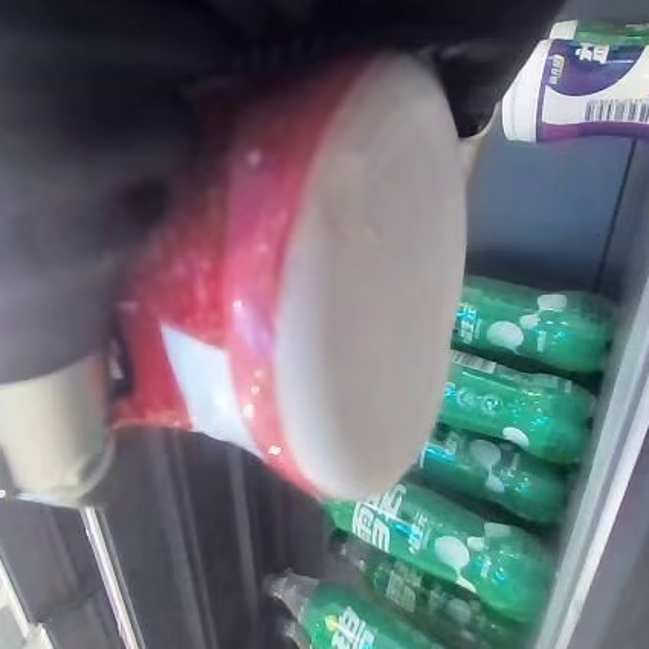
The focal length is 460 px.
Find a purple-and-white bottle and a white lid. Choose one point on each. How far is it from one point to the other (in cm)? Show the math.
Purple-and-white bottle: at (576, 90), depth: about 26.4 cm
White lid: at (518, 113), depth: about 28.5 cm
Offset across the image: about 2.3 cm
Depth offset = 28.5 - 26.4 = 2.1 cm
Straight-line distance = sqrt(offset across the image^2 + depth offset^2) = sqrt(2.3^2 + 2.1^2) = 3.1 cm
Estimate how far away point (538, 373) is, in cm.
34.1
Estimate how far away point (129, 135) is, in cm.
5.3
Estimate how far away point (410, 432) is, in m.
0.087
